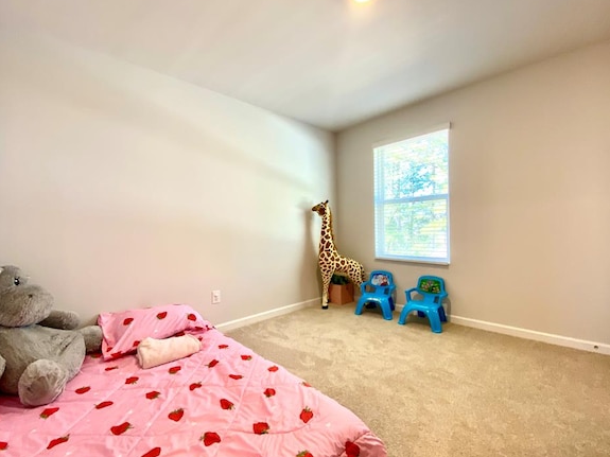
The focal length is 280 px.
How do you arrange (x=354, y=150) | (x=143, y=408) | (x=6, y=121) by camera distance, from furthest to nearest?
1. (x=354, y=150)
2. (x=6, y=121)
3. (x=143, y=408)

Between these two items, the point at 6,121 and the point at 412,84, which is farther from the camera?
the point at 412,84

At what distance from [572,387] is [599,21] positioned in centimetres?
236

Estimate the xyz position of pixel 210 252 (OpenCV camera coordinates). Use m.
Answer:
(-0.89, 0.23, 2.61)

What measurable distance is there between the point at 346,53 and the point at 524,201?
196cm

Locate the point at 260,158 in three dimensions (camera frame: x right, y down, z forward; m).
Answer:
(-0.48, -0.74, 3.02)

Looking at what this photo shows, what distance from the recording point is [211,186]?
2620 mm

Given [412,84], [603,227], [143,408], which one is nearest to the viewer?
[143,408]

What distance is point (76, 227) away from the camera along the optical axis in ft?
6.27

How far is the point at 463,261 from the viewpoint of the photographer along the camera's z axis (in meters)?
2.86

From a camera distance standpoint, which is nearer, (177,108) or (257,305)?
(177,108)

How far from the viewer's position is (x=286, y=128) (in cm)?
332

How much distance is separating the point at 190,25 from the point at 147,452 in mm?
2283

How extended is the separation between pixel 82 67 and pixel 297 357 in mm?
2617

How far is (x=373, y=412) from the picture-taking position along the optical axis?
59.3 inches

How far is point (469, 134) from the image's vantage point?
2820mm

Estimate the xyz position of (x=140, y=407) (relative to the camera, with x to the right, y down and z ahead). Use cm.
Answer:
(-72, 79, 120)

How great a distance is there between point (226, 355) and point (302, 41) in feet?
7.16

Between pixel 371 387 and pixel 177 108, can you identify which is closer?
pixel 371 387

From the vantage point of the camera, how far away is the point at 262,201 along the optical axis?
3.03 metres

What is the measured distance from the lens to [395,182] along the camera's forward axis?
3389 millimetres

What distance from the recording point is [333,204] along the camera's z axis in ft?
12.9

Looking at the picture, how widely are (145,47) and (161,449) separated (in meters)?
2.42
